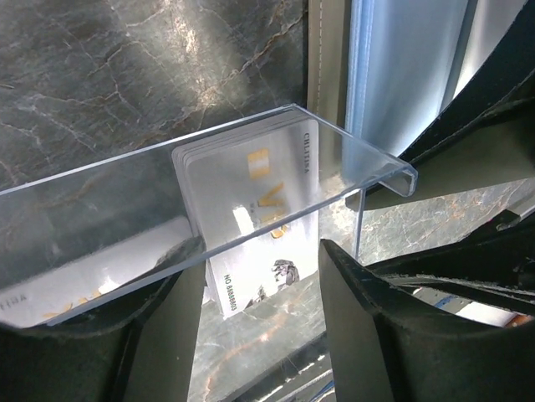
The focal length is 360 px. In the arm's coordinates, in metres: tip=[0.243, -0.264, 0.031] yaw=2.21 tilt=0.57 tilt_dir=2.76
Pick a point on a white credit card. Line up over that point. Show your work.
White credit card: pixel (31, 301)
Where the gripper would land: (236, 214)
Gap right in the image ≈ -0.087 m
Gap up in the image ≈ -0.009 m
Image right, in the arm's axes = (cos(yaw), sin(yaw)) = (cos(2.21), sin(2.21)) = (-0.597, 0.803)
Image up, in the arm's axes = (-sin(yaw), cos(yaw)) = (-0.803, -0.597)
Move = gap right · image right + gap up · image up = -0.087 · (-0.597, 0.803) + (-0.009) · (-0.803, -0.597) = (0.059, -0.064) m
Target = tip + move = (0.243, -0.264) + (0.059, -0.064) = (0.302, -0.328) m
Distance to move = √(0.059² + (-0.064)²) = 0.087 m
Already lined up (within 0.02 m)? 0.087 ≥ 0.02, so no
